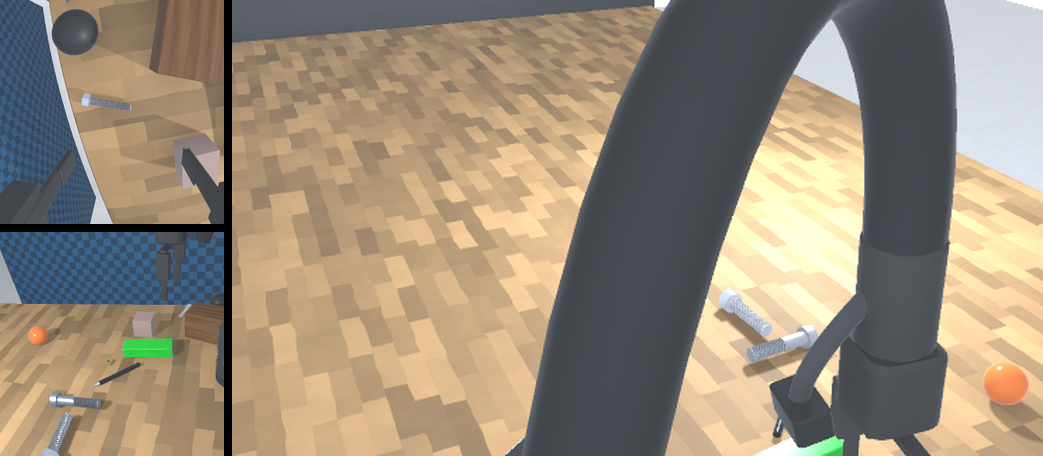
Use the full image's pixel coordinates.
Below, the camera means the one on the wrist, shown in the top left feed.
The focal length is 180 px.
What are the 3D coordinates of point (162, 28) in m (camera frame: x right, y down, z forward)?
(0.034, -0.057, 0.107)

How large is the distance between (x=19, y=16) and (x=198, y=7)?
0.717m

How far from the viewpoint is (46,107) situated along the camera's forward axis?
737 mm

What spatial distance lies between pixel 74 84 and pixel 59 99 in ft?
2.429

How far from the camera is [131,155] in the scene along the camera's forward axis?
0.641ft

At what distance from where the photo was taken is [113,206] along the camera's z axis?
223 mm

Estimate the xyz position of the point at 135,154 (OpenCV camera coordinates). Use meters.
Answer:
(0.026, 0.048, 0.194)

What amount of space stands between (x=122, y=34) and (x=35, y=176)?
0.573m

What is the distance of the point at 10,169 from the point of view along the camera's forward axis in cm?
44.4

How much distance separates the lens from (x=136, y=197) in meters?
0.214

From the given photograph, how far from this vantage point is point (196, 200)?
0.209 meters

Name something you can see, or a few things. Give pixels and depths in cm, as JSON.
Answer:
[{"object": "ball", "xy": [75, 31], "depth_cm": 12.4}, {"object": "block", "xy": [193, 25], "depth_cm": 9.9}, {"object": "cube", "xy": [202, 153], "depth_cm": 14.7}, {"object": "bolt", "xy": [102, 102], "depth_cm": 17.1}]

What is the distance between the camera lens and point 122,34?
15.8 cm

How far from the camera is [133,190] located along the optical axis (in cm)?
21.1
